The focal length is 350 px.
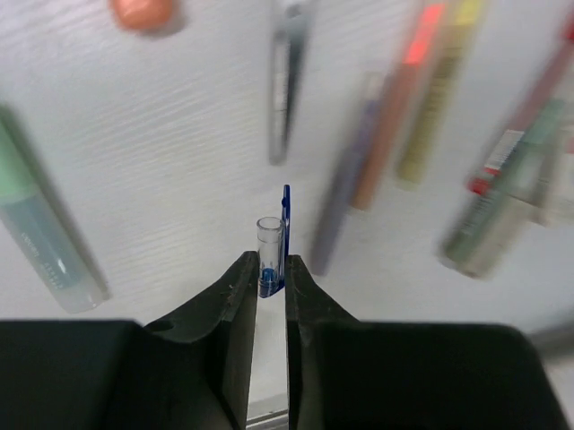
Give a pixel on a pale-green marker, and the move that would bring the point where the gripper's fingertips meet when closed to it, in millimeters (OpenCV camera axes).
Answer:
(40,233), offset (-118, -10, 27)

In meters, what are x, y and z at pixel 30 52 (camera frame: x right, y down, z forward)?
(-0.113, -0.075, 0.155)

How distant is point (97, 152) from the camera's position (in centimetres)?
17.5

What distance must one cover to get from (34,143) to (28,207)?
0.03m

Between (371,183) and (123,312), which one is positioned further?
(123,312)

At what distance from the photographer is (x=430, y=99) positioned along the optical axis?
0.561 feet

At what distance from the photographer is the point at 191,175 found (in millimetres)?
184

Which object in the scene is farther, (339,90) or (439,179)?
(439,179)

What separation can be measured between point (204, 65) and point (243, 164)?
0.165 ft

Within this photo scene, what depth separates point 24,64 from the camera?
0.16m

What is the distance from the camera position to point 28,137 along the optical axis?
170 millimetres

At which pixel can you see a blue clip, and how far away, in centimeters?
(272,251), 13.9 centimeters

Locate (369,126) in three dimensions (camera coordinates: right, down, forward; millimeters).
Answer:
(43, -47, 174)

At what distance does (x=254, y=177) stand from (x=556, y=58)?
163mm

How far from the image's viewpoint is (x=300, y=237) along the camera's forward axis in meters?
0.20

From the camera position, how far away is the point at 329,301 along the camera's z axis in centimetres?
9.3

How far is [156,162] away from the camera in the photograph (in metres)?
0.18

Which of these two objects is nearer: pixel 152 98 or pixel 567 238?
pixel 152 98

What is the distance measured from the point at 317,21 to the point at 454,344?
0.532 ft
